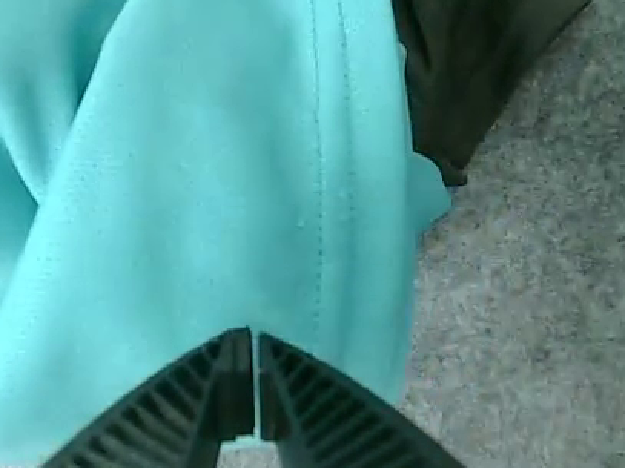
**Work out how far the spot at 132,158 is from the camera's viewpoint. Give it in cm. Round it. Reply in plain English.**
It's 13cm away.

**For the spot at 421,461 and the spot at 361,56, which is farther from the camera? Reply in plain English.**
The spot at 361,56 is further.

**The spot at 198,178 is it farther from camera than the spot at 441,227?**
no

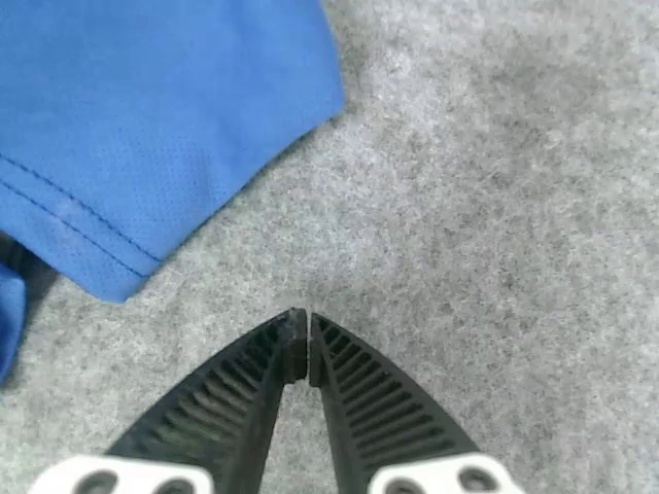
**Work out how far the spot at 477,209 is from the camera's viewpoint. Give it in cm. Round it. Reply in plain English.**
It's 14cm away.

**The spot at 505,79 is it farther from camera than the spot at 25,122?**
yes

